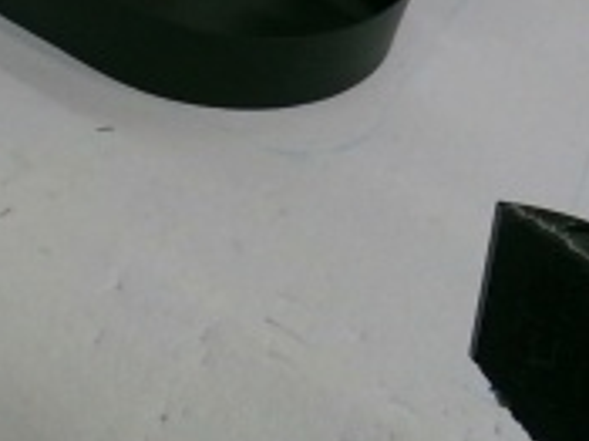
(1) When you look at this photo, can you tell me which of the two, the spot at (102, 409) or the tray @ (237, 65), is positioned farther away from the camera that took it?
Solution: the tray @ (237, 65)
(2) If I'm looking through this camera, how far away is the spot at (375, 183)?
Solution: 25.5 centimeters
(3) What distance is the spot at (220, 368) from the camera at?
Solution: 18.9 centimeters
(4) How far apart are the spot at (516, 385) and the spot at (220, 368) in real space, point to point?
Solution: 9.7 centimeters
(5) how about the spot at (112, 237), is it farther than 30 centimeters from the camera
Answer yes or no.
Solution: no
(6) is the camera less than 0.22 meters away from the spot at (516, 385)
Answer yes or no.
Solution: yes
